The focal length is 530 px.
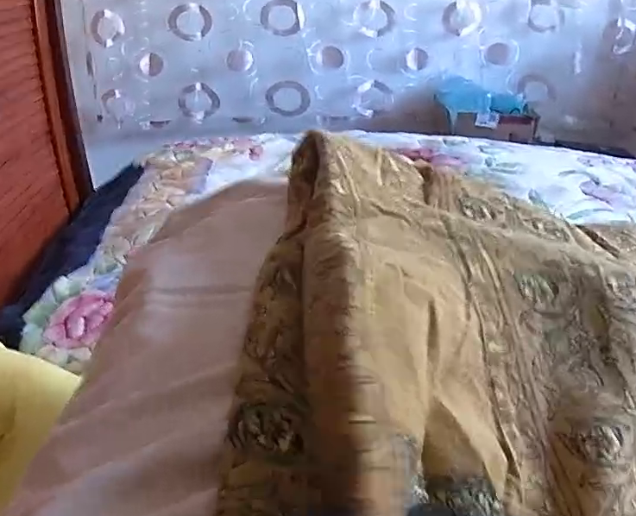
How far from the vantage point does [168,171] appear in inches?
41.60

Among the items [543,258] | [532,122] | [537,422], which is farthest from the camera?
[532,122]

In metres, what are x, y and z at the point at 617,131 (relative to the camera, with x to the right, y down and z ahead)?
(1.127, -0.559, 1.824)

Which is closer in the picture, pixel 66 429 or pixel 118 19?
pixel 66 429

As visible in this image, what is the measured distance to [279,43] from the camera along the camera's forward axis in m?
1.758

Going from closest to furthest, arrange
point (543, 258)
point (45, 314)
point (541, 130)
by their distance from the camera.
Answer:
point (543, 258) < point (45, 314) < point (541, 130)

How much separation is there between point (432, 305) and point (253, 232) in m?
0.099

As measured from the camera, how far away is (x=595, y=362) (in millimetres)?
180

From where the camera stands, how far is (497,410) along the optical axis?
0.530 feet

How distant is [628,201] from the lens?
1003 millimetres

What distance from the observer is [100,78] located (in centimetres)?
181.0

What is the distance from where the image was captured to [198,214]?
275 millimetres

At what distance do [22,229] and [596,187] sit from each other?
1131mm

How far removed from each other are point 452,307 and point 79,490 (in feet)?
0.434

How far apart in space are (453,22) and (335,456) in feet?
6.164

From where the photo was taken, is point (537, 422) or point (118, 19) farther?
point (118, 19)

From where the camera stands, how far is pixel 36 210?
88.6 cm

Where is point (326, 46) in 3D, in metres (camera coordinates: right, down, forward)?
(0.013, -0.745, 1.762)

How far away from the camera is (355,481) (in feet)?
0.340

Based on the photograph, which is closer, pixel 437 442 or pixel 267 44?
pixel 437 442

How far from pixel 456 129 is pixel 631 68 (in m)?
0.776

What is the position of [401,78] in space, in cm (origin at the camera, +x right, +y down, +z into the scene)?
(27.5, -64.6, 181.2)

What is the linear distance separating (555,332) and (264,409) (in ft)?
0.378
